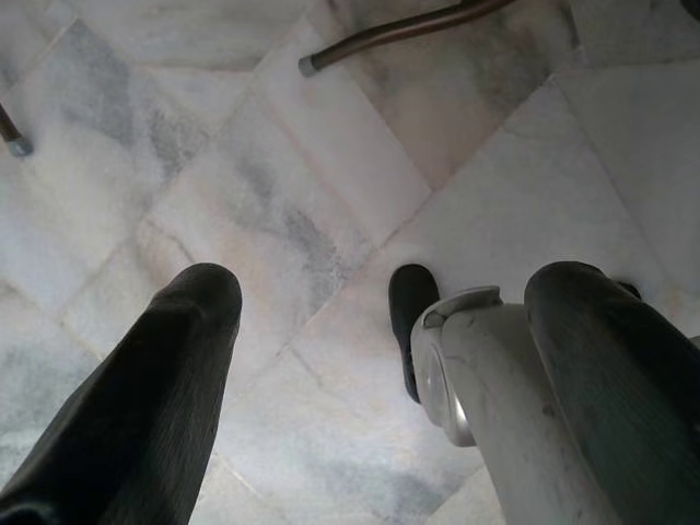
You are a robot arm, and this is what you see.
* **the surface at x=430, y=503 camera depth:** 62.1 centimeters
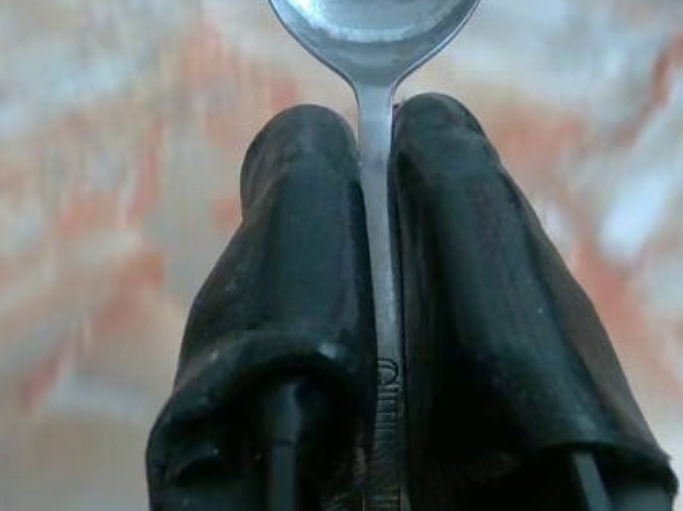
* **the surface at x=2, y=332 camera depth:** 20.5 centimeters
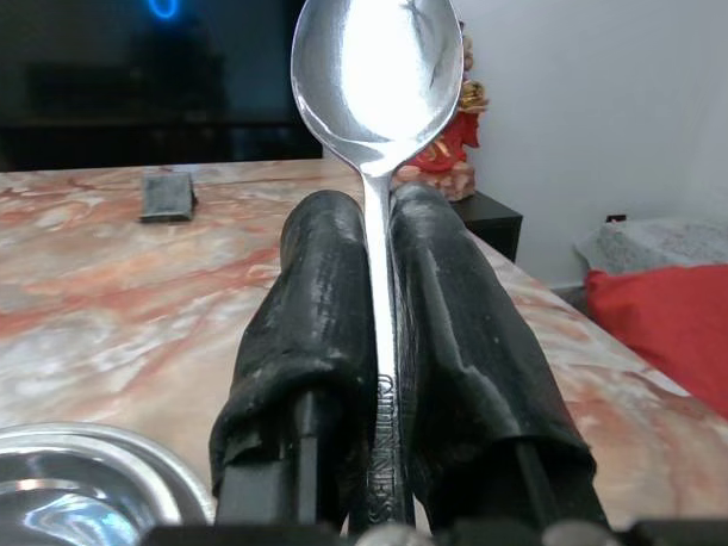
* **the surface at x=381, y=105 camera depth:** 11.2 centimeters
